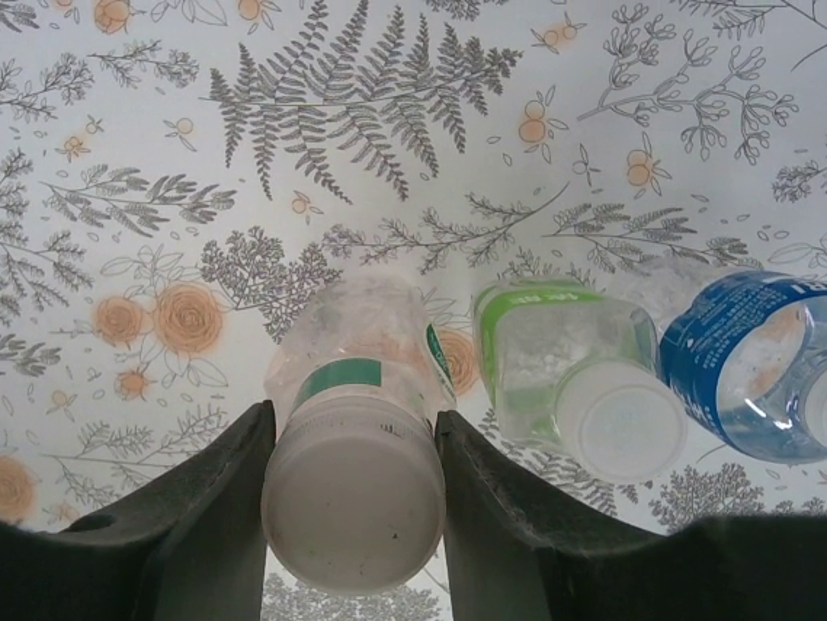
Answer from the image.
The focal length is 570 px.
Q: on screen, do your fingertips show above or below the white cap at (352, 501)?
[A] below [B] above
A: B
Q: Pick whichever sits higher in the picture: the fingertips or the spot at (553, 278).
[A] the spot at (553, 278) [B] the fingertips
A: A
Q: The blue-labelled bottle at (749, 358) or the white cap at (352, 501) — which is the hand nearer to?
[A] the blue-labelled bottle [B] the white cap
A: B
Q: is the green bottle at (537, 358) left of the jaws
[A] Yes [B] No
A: B
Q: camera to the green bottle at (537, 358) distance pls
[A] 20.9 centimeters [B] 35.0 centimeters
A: A
